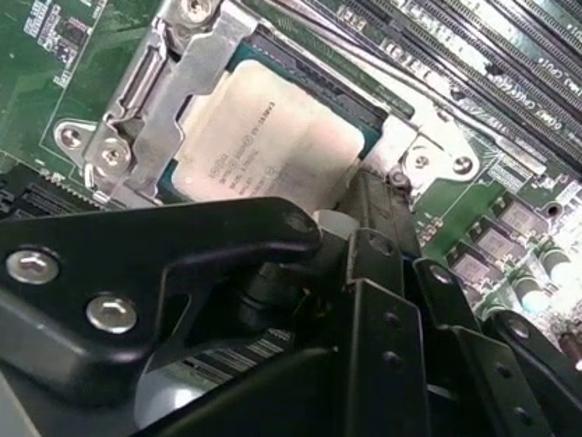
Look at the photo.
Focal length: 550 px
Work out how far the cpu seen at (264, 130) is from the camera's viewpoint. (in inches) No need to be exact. 6 in.
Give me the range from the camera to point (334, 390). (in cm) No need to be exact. 8 cm.
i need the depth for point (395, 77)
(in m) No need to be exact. 0.14 m.
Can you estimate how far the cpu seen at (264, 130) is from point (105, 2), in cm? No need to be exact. 5 cm.
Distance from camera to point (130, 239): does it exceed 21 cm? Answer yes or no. No.
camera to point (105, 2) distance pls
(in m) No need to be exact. 0.14 m.
